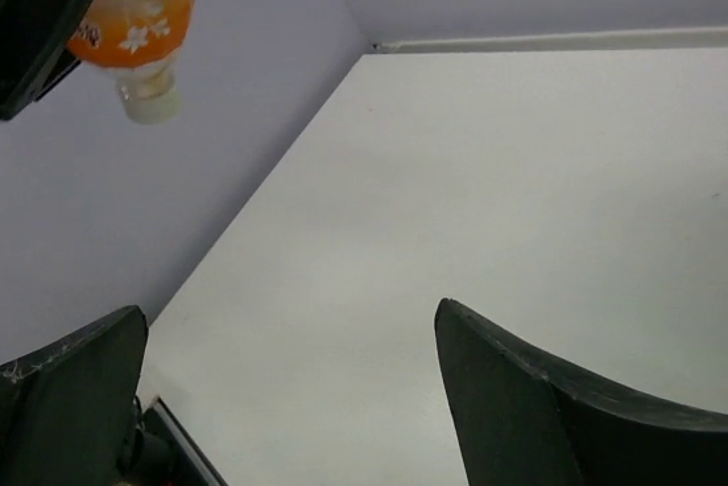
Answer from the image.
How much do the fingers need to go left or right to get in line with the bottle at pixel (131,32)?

left by 7.1 centimetres

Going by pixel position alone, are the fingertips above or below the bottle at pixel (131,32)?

below

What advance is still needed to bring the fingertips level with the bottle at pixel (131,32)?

about 13.3 centimetres

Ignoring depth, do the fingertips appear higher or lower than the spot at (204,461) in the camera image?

higher

